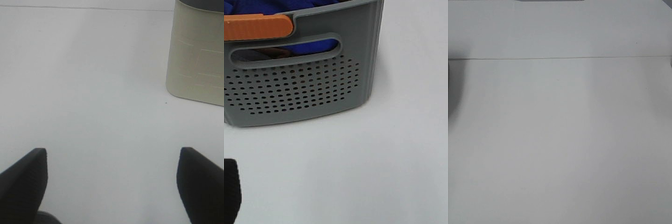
the grey perforated basket near (297,87)/the point at (424,98) farther from lens	point at (424,98)
the point at (323,208)/the point at (299,19) farther from lens	point at (323,208)
the point at (227,94)/the orange handle near (227,26) farther from lens	point at (227,94)
distance camera to the point at (395,179) (centimetres)	38.5
the point at (249,95) distance from lens (centimetres)	38.6
